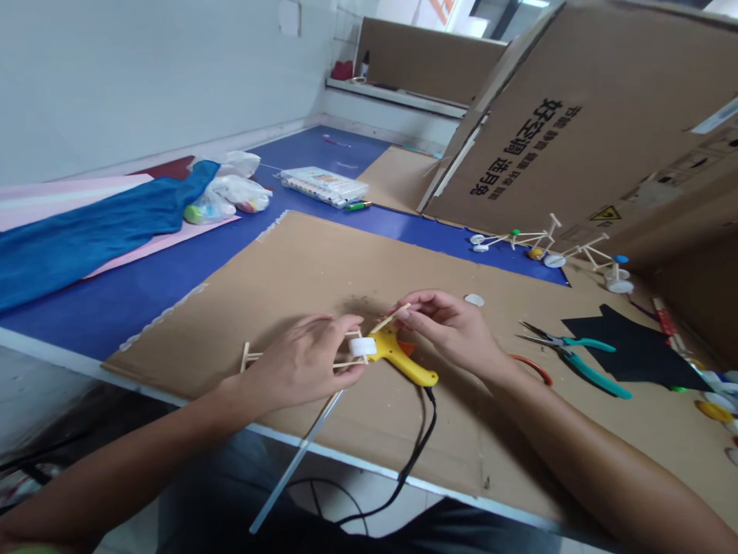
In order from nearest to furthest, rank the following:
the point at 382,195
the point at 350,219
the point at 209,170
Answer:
the point at 209,170 < the point at 350,219 < the point at 382,195

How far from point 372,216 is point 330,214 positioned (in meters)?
0.11

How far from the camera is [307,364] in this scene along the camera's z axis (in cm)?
22.1

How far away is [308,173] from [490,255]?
1.811ft

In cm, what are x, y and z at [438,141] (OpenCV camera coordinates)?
(31.6, -82.2, 113.7)

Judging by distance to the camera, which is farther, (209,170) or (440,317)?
(209,170)

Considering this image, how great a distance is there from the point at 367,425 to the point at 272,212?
0.57 metres

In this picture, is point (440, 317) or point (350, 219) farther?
point (350, 219)

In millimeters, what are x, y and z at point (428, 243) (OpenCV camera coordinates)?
(143, -109, 610)

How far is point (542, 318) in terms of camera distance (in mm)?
481

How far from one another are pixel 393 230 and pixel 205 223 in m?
0.42

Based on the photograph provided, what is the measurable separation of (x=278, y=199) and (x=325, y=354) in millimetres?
571

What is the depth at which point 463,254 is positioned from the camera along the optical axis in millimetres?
613

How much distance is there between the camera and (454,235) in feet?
2.16

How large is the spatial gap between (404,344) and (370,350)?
0.250ft

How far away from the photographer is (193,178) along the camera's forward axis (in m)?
0.46

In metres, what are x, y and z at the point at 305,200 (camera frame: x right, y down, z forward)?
(-0.171, -0.271, 0.629)

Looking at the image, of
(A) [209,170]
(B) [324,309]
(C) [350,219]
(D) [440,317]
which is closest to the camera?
(D) [440,317]

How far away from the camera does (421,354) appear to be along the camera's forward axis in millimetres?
353

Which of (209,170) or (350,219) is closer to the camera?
(209,170)

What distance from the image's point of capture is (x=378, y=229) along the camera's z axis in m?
0.61

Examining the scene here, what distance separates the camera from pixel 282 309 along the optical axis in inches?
13.80

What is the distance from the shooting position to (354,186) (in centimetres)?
65.6
